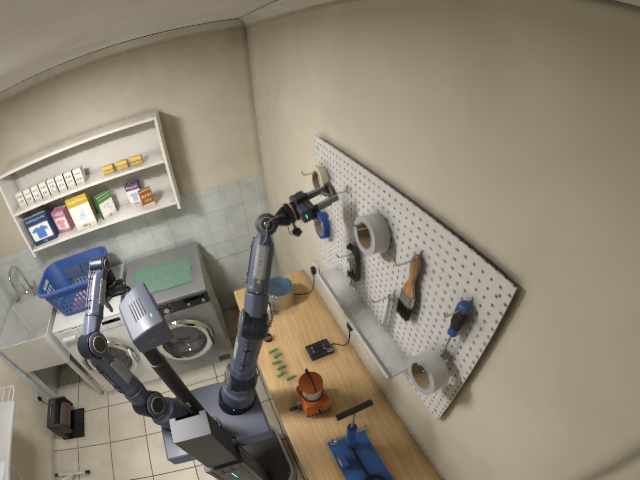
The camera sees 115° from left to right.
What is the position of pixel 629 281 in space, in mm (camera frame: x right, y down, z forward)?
(429, 58, 289)

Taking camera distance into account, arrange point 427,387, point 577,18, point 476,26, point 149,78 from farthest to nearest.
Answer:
1. point 149,78
2. point 427,387
3. point 476,26
4. point 577,18

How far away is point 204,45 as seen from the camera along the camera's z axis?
1649mm

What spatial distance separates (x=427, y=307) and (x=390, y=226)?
0.782 feet

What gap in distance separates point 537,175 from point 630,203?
162mm

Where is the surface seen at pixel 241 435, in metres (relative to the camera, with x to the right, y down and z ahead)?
(-0.314, 0.783, 1.080)

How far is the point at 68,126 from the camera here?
4.943ft

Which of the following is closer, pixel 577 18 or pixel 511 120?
pixel 577 18

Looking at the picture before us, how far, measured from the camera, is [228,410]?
113.9cm

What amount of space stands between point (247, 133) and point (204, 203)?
0.610 metres

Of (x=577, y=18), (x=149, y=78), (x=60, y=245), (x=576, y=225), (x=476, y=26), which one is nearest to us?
(x=577, y=18)

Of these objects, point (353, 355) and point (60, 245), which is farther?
point (60, 245)

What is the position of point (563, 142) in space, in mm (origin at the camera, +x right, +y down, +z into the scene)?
(350, -140, 347)

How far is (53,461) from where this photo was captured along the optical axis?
4.832 feet

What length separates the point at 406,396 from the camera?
3.547 ft

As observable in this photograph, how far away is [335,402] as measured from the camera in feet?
4.168

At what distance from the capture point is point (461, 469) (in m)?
0.801

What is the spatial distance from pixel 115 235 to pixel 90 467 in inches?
73.46

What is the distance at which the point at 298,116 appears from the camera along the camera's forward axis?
1311mm

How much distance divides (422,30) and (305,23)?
628mm

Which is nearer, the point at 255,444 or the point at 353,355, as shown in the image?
the point at 353,355

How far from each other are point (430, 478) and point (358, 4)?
63.31 inches

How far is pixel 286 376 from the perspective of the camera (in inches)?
54.62
